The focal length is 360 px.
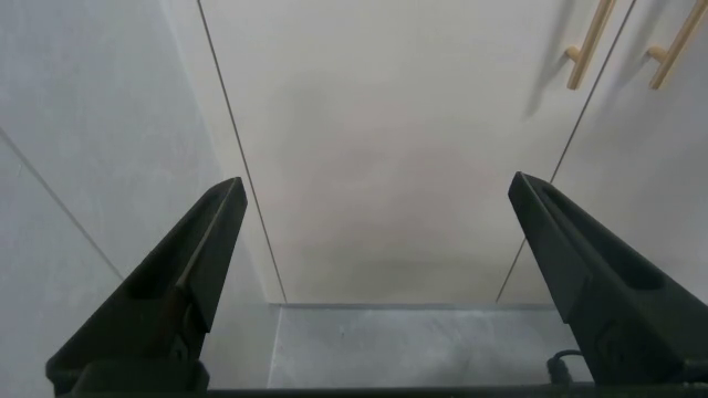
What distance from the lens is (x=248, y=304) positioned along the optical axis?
573mm

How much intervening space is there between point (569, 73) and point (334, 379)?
60.1 cm

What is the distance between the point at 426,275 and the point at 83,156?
523 millimetres

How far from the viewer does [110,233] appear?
0.807 feet

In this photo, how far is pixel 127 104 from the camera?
0.887 feet

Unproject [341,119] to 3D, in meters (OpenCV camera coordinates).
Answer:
(-0.014, -0.094, 0.413)

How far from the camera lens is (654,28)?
0.347 m

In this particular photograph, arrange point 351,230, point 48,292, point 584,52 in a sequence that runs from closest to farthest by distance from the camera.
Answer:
point 48,292 < point 584,52 < point 351,230

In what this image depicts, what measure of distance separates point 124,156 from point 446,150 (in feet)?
1.107

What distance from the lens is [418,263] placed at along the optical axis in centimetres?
59.6

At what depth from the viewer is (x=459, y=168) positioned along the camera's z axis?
18.10 inches

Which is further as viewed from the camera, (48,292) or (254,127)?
(254,127)

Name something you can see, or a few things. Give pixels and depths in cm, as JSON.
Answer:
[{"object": "grey floor", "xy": [409, 348], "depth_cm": 69.1}]

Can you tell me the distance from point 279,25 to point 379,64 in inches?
4.12

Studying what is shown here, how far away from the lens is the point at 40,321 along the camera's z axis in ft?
0.635

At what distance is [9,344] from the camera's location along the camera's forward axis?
0.584 feet

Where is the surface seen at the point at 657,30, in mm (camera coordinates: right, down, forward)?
(300, -169, 349)
